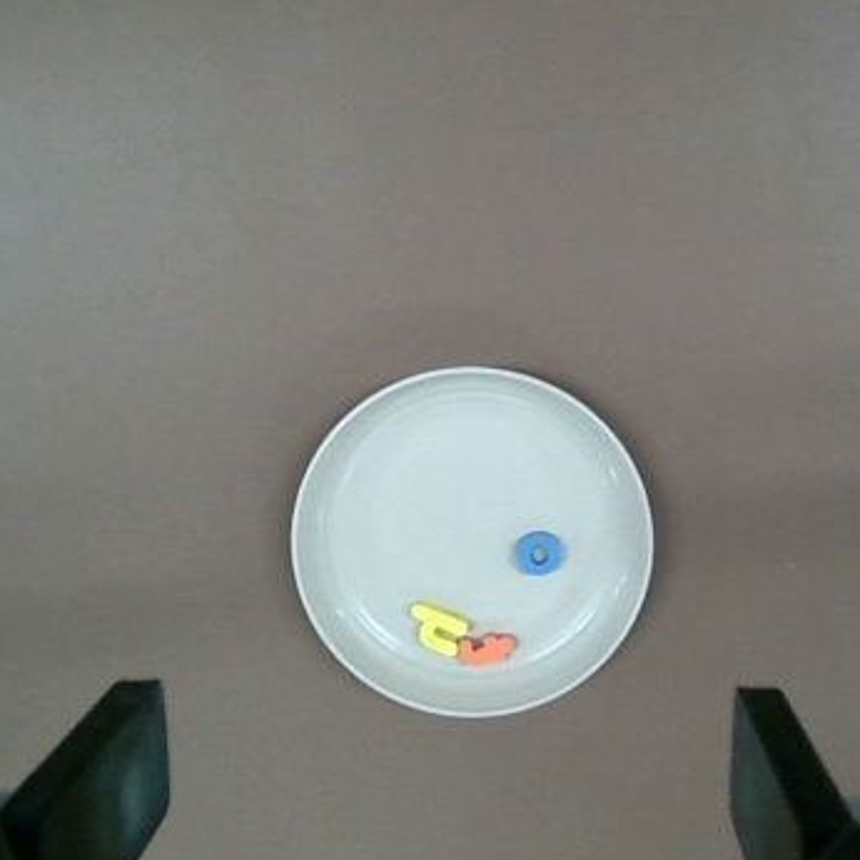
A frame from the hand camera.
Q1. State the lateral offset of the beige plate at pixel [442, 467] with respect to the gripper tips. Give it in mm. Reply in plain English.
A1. Approximately 30 millimeters left.

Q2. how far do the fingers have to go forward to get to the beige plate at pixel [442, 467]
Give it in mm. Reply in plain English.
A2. Around 375 millimeters forward.

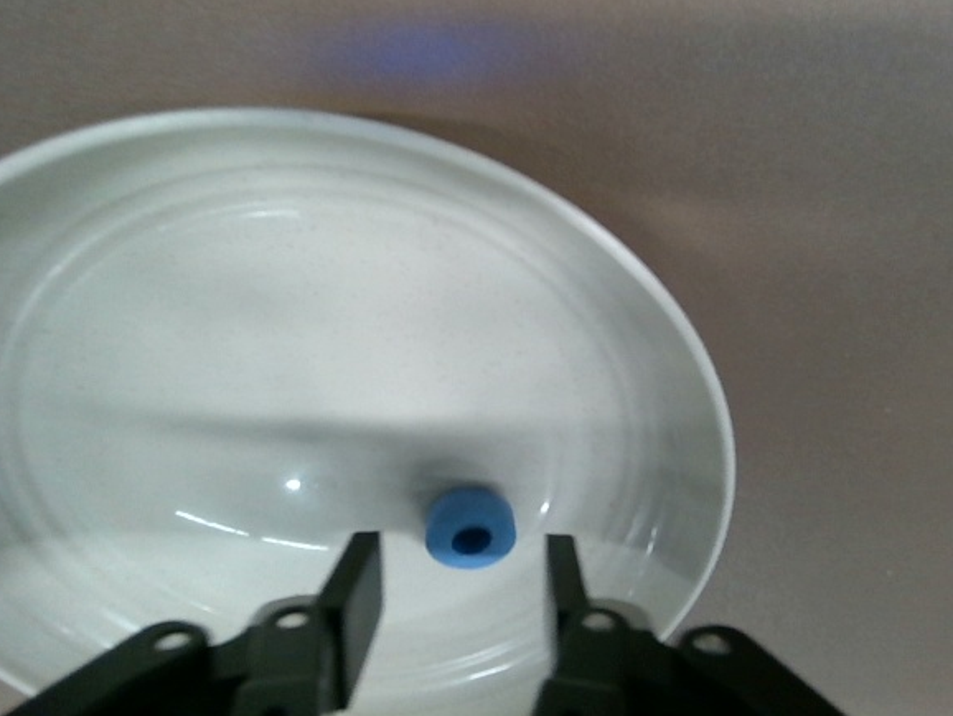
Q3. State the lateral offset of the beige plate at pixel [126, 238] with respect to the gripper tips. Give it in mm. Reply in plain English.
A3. Approximately 68 millimeters left.

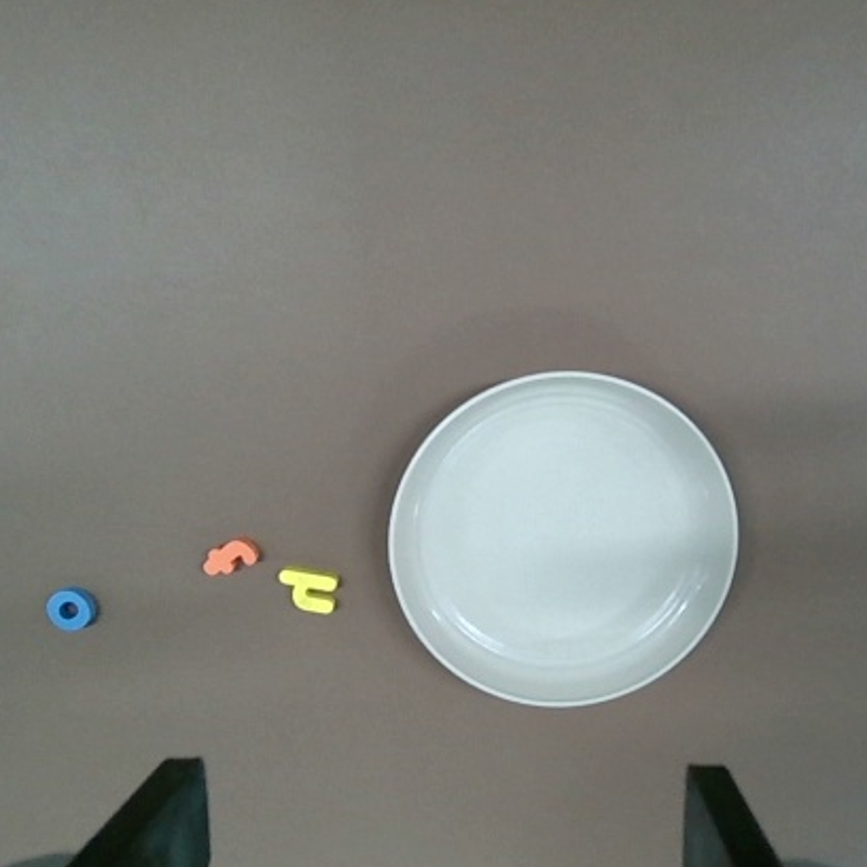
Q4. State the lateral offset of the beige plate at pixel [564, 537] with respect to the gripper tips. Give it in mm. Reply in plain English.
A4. Approximately 47 millimeters right.

